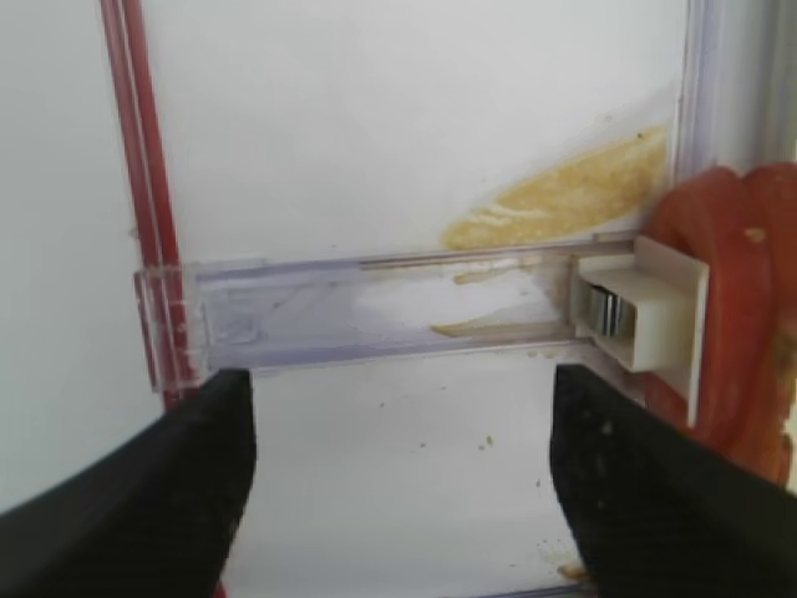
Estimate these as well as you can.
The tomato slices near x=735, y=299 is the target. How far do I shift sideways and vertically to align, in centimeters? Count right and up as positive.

[8.2, 0.8]

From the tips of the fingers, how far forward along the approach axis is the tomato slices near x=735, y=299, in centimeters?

3.5

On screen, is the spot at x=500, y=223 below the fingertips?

no

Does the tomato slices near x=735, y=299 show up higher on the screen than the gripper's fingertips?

yes

